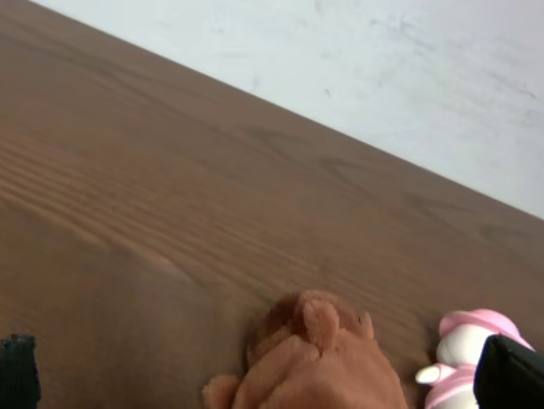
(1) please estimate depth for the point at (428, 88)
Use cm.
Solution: Around 56.6 cm.
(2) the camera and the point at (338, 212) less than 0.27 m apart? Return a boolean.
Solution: false
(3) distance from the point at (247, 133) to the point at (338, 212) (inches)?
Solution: Best guess: 5.4 in.
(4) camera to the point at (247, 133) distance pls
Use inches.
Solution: Approximately 20.1 in.
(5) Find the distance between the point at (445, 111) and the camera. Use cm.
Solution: I'd estimate 57.9 cm.
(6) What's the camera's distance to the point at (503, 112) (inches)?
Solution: The camera is 22.4 in from the point at (503, 112).
